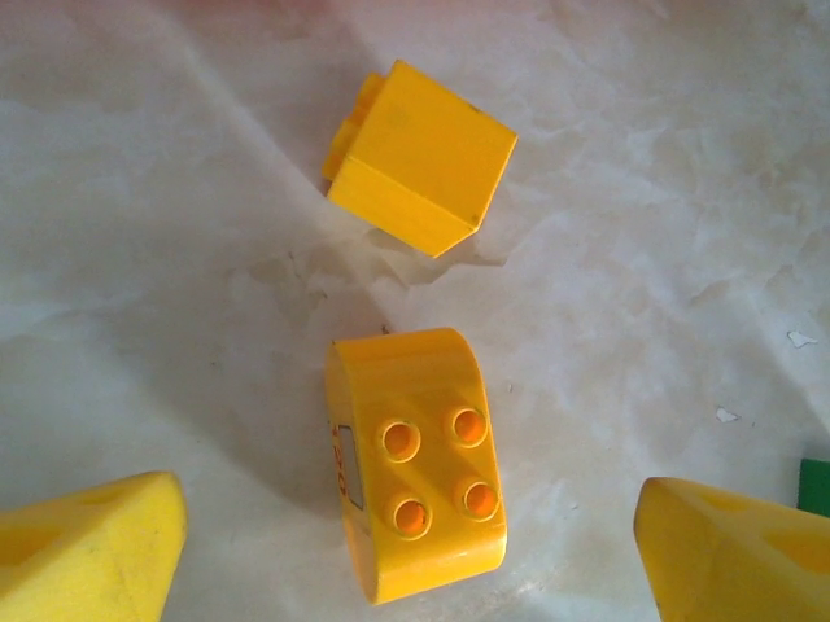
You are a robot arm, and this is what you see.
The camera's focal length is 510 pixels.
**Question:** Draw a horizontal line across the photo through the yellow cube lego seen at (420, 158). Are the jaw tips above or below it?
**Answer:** below

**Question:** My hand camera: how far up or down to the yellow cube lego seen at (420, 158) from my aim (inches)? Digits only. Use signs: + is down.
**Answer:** -2.0

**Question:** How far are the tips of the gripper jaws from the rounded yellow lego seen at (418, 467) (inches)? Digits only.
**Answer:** 0.6

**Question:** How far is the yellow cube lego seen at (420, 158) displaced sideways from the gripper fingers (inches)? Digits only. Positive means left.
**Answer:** -0.1

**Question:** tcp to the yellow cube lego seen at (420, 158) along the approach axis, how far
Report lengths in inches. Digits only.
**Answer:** 2.5

